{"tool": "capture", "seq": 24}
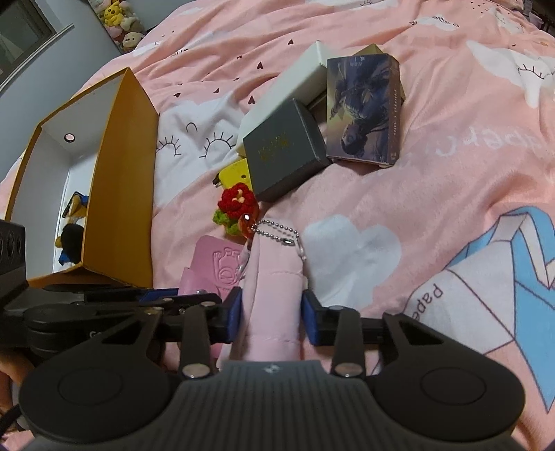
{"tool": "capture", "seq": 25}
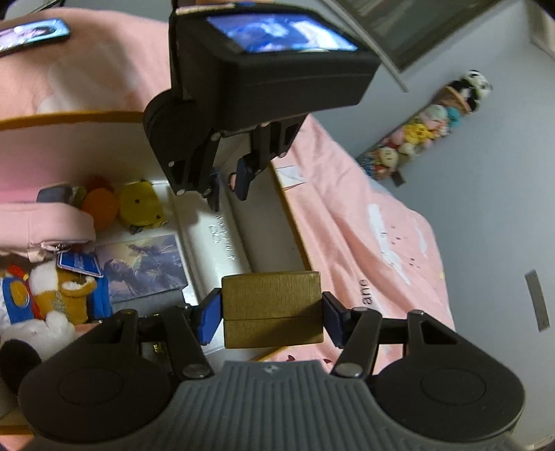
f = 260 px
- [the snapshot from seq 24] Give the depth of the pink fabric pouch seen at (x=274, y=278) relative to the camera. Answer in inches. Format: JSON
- {"result_in": 5.4}
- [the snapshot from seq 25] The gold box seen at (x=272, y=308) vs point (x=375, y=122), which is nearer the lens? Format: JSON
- {"result": "gold box seen at (x=272, y=308)"}
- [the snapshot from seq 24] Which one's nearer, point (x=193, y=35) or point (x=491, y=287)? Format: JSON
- {"result": "point (x=491, y=287)"}
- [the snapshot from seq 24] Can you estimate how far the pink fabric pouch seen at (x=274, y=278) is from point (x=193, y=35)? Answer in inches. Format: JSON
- {"result_in": 25.2}
